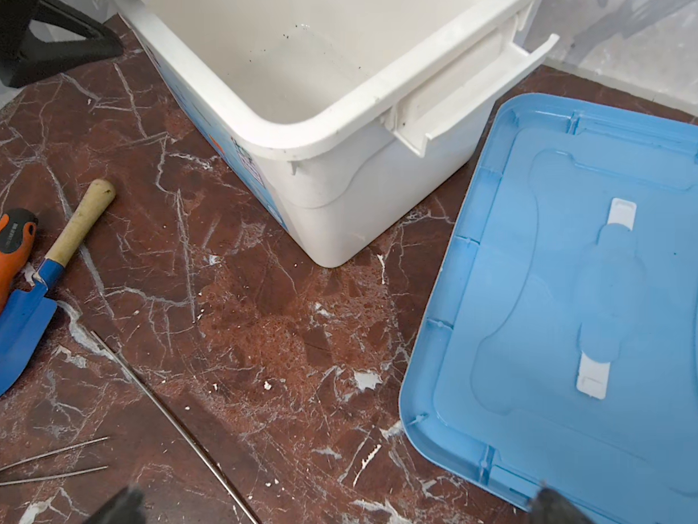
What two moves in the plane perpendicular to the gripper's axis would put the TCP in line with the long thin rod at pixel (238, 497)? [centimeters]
left by 6.4 and down by 16.3
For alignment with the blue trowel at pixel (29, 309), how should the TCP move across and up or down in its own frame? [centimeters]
left by 26.7 and down by 8.6
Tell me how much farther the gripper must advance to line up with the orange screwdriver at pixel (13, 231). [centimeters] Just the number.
28.5
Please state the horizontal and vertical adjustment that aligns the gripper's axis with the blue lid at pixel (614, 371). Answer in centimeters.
right by 20.5 and down by 8.8
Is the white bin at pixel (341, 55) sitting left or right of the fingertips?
right
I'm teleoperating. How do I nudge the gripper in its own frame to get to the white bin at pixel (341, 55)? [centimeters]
right by 1.6, up by 10.8 and forward by 43.3
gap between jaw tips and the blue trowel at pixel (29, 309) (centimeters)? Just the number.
37.0
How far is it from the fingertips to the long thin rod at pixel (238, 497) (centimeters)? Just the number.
21.2
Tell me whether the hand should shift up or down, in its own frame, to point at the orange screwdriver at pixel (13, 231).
down
